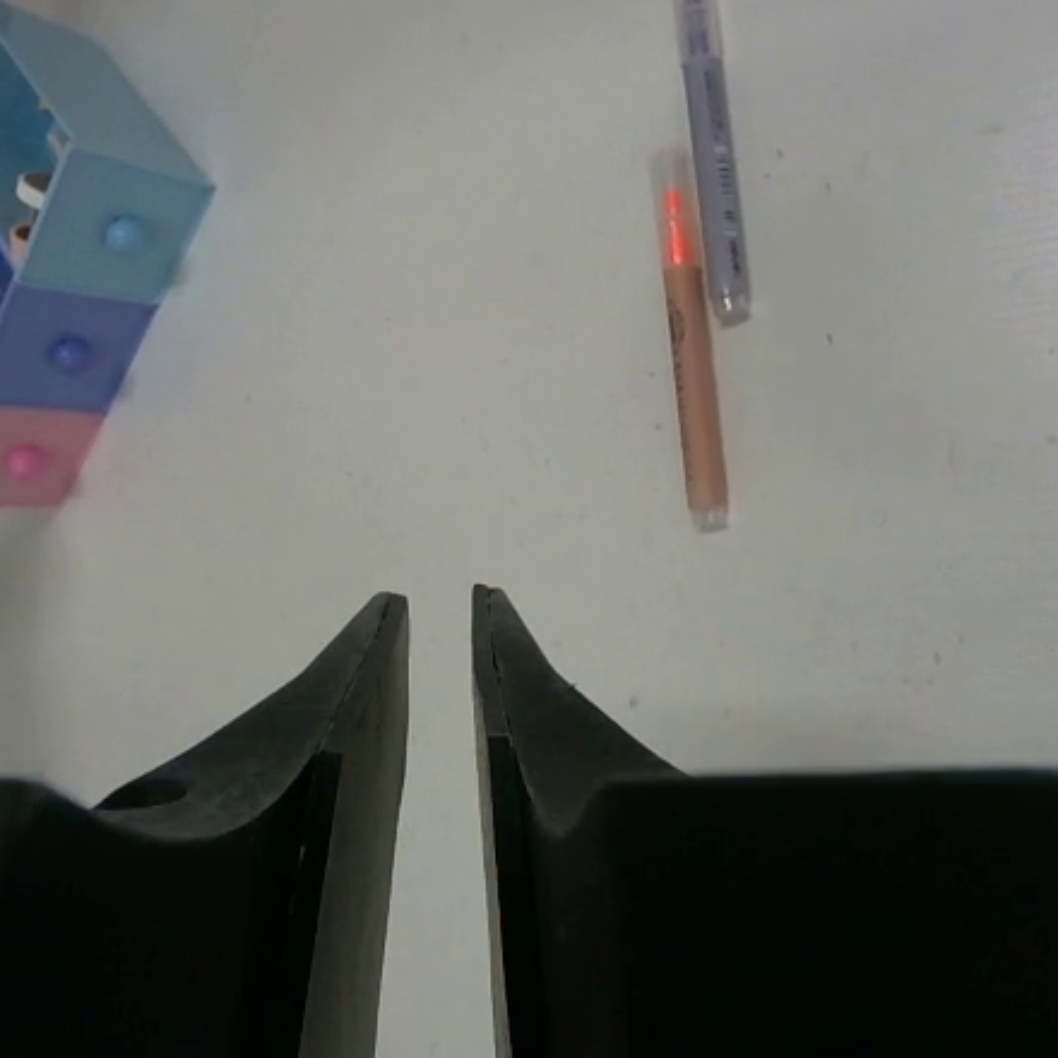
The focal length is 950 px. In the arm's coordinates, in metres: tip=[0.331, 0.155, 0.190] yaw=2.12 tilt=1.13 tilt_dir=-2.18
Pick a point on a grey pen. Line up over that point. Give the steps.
Grey pen: pixel (700, 49)
Spot straight below the gripper: (827, 594)
Error right in the image ≈ -0.024 m
Error up in the image ≈ 0.167 m
Image right, in the arm's axes = (cos(yaw), sin(yaw)) = (cos(2.12), sin(2.12)) = (-0.522, 0.853)
Image up, in the arm's axes = (-sin(yaw), cos(yaw)) = (-0.853, -0.522)
Move = error right · image right + error up · image up = -0.024 · (-0.522, 0.853) + 0.167 · (-0.853, -0.522) = (-0.130, -0.108) m
Target = tip + move = (0.331, 0.155) + (-0.130, -0.108) = (0.201, 0.047) m
Length of the move = √((-0.130)² + (-0.108)²) = 0.169 m
Lined up before the move (within 0.02 m)? 0.169 ≥ 0.02, so no
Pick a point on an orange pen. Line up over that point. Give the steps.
Orange pen: pixel (705, 486)
Spot straight below the gripper: (827, 594)
Error right in the image ≈ -0.032 m
Error up in the image ≈ 0.032 m
Image right, in the arm's axes = (cos(yaw), sin(yaw)) = (cos(2.12), sin(2.12)) = (-0.522, 0.853)
Image up, in the arm's axes = (-sin(yaw), cos(yaw)) = (-0.853, -0.522)
Move = error right · image right + error up · image up = -0.032 · (-0.522, 0.853) + 0.032 · (-0.853, -0.522) = (-0.011, -0.044) m
Target = tip + move = (0.331, 0.155) + (-0.011, -0.044) = (0.320, 0.111) m
Length of the move = √((-0.011)² + (-0.044)²) = 0.045 m
Lined up before the move (within 0.02 m)? 0.045 ≥ 0.02, so no
